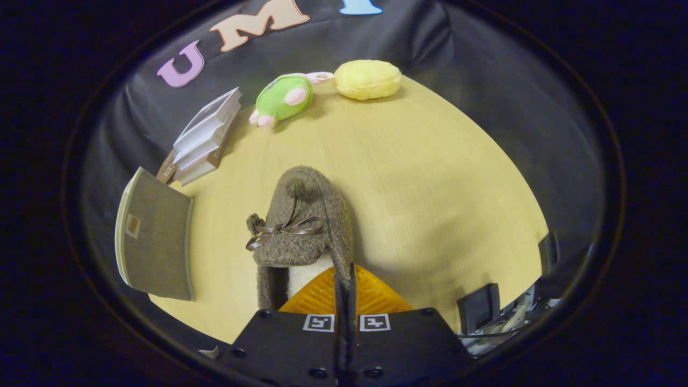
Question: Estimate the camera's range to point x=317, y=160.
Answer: 29.0 centimeters

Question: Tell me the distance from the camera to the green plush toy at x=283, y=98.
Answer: 28.8 centimeters

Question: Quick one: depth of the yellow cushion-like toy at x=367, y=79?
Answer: 28.7 centimeters

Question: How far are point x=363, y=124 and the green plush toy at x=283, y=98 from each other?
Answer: 18.1 centimeters

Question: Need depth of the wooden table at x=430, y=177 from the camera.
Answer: 24.1 centimeters

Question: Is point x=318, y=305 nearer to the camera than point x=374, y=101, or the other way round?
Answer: point x=318, y=305

